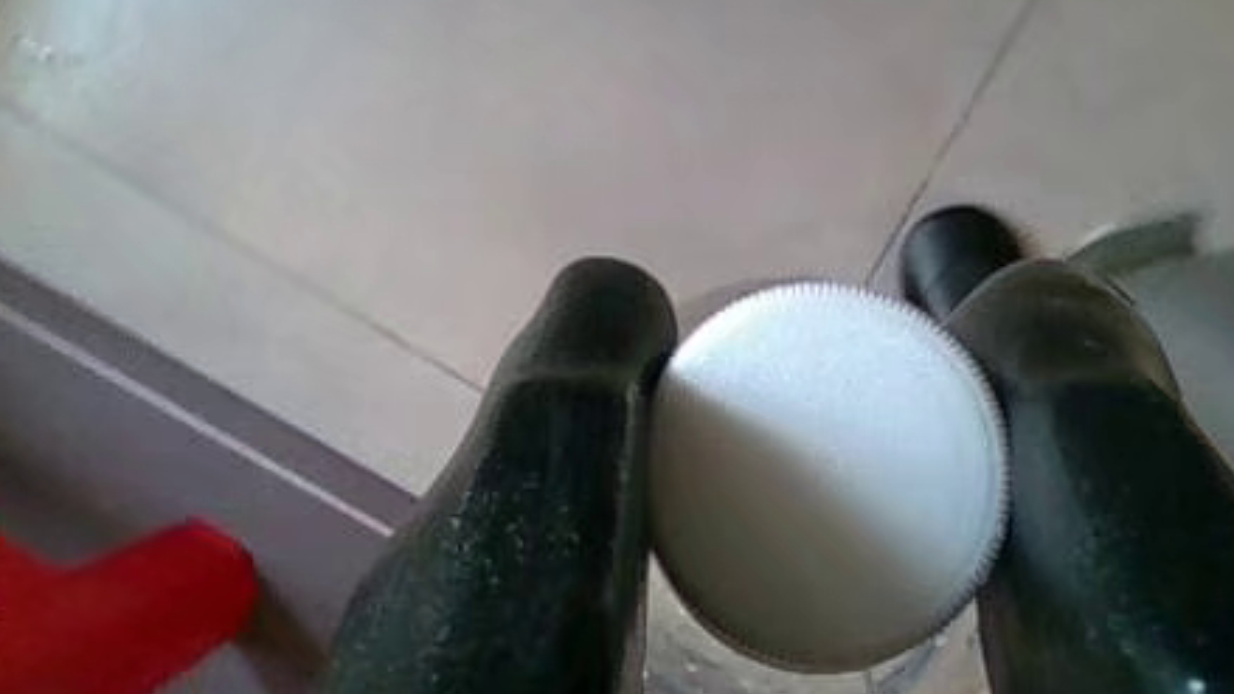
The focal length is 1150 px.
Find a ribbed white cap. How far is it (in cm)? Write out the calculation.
Position in the image: (825, 470)
Endpoints: (829, 285), (829, 672)
Size in the image = 672 - 285 = 387 px
Real size ≈ 2.7 cm
Distance = focal length × real size / size in the image = 1150 × 2.7 / 387 = 8.0 cm
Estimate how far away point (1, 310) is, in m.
0.702
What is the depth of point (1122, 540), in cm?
6.5
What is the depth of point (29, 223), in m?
0.685
